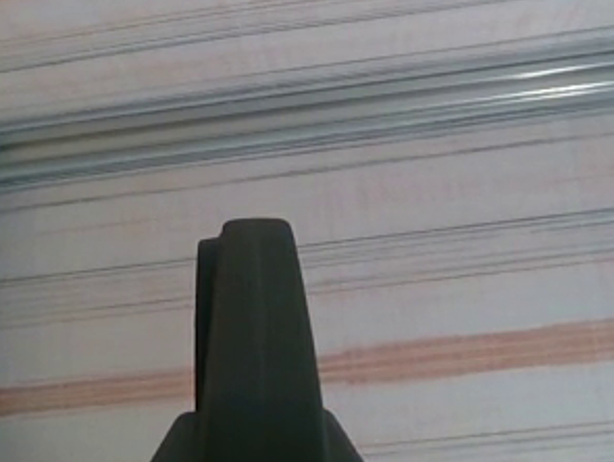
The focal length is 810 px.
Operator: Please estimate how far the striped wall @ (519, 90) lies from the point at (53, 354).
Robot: 52.9 centimeters
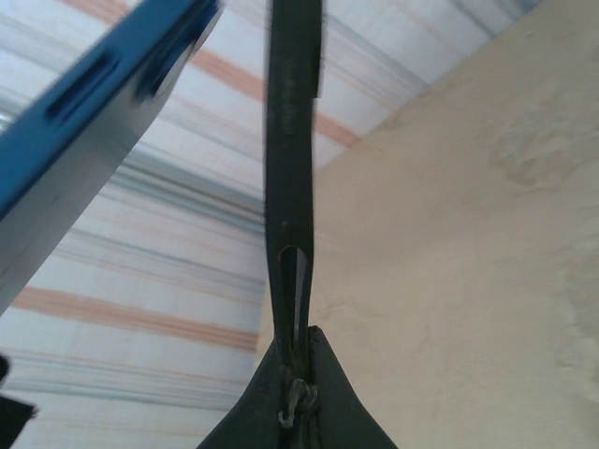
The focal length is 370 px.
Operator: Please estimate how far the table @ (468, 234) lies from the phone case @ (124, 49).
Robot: 33.3 centimeters
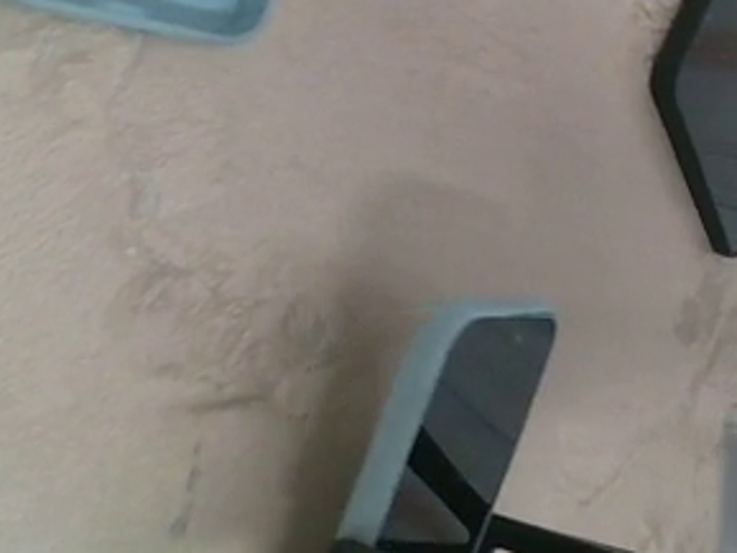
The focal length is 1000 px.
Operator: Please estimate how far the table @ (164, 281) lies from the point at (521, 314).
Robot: 11.3 centimeters
